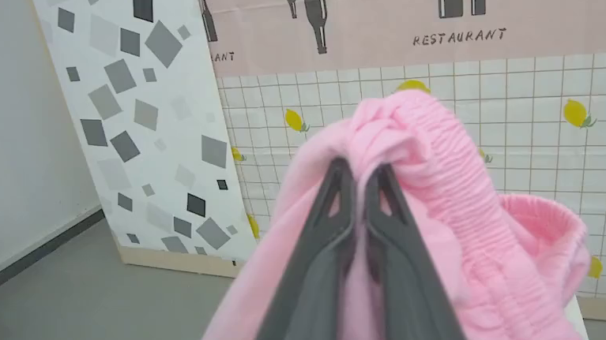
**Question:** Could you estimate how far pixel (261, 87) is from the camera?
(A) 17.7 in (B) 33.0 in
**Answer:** (B)

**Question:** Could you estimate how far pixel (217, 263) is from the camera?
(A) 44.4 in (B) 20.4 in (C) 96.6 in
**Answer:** (A)

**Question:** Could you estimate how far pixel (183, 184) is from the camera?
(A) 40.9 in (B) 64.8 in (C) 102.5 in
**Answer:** (A)

